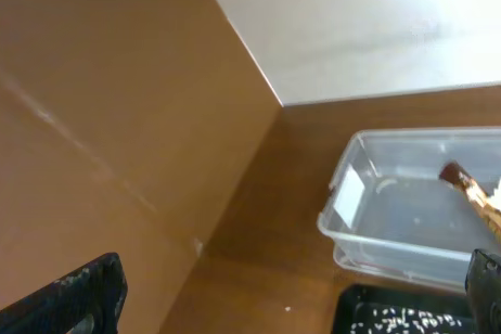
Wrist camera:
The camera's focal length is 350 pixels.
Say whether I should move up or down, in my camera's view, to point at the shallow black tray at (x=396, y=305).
Head down to aim at the shallow black tray.
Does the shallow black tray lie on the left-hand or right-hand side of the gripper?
I'm going with right.
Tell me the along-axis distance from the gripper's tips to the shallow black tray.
9.8 inches forward.
